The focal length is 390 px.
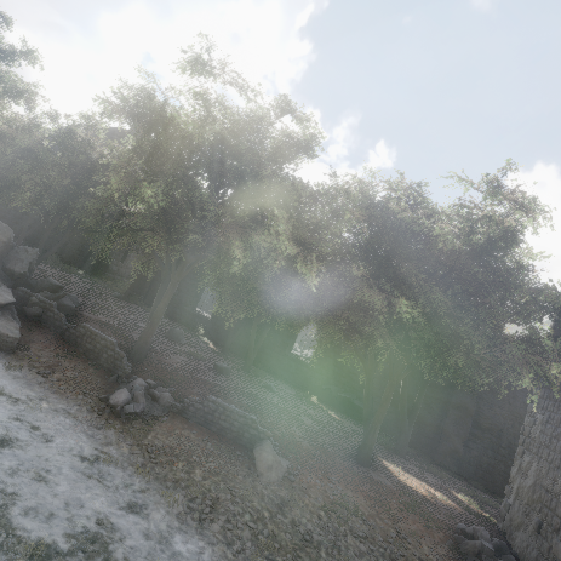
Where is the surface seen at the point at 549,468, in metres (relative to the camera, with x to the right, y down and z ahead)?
(9.09, 6.25, 13.87)

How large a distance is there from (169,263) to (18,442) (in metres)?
8.50

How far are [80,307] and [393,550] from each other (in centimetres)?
1553

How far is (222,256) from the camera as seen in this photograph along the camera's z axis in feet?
45.8

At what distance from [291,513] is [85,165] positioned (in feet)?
56.3

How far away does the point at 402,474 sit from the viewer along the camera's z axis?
1728 cm

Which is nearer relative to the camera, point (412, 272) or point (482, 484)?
point (412, 272)

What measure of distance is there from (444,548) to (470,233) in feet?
31.6

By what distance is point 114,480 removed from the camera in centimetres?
977

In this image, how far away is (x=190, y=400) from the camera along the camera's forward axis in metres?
13.5

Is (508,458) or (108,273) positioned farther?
(108,273)

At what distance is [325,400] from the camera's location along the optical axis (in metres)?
27.1

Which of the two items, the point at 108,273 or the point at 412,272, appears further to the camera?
the point at 108,273

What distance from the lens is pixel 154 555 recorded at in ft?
27.8

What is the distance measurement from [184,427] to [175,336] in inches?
371

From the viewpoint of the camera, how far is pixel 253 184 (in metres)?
14.9

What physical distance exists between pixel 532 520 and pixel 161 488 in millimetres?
12342

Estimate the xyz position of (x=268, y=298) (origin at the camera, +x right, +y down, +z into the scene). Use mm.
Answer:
(-608, 811, 19479)

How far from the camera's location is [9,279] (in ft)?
53.8

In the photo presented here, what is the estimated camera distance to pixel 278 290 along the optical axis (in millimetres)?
20786

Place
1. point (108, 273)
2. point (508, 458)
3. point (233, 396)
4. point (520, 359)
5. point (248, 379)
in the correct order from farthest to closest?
point (108, 273), point (508, 458), point (248, 379), point (233, 396), point (520, 359)

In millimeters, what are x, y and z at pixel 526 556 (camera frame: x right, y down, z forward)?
(7947, 8817, 13590)

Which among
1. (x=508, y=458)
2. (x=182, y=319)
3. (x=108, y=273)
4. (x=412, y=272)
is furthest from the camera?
(x=108, y=273)
